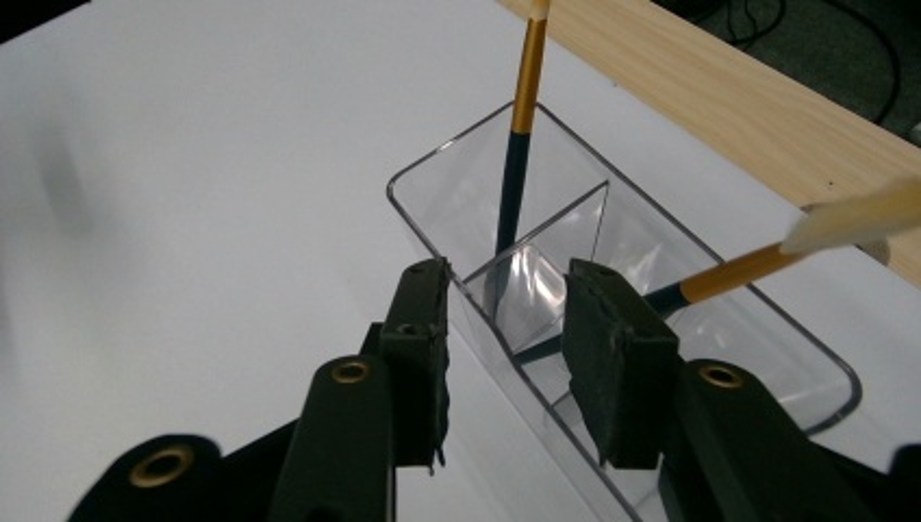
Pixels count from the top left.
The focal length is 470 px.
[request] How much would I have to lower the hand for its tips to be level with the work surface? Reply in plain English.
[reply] I'd estimate 11.7 cm.
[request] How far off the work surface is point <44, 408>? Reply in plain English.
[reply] It's 0.0 cm up.
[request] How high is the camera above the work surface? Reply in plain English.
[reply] It's 22.2 cm up.
